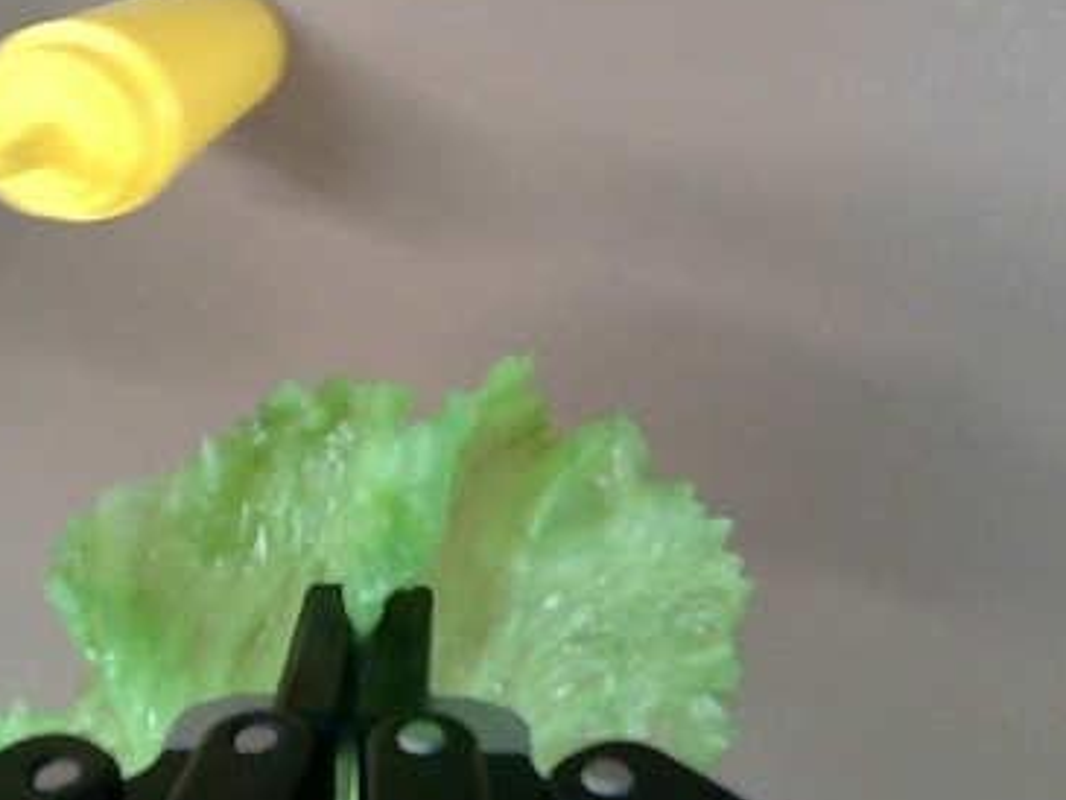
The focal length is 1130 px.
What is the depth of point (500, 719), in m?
0.133
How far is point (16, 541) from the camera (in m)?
0.458
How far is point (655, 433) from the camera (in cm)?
42.6
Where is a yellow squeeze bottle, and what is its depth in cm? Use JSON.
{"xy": [86, 106], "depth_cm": 25.0}
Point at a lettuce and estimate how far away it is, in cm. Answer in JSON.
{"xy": [588, 588], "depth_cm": 17.3}
